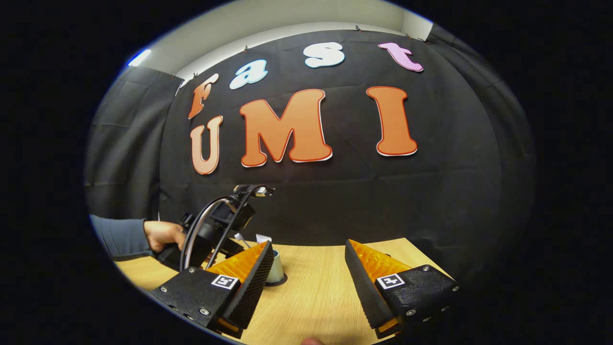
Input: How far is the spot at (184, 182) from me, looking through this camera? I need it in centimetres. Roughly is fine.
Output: 70 centimetres
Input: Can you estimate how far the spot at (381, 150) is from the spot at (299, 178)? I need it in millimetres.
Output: 298 millimetres
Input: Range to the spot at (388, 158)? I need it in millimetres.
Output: 446 millimetres
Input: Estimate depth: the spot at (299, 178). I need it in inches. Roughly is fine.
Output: 21 inches
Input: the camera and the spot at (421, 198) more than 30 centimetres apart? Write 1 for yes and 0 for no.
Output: 1
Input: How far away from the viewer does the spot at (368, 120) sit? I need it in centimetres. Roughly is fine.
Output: 45 centimetres
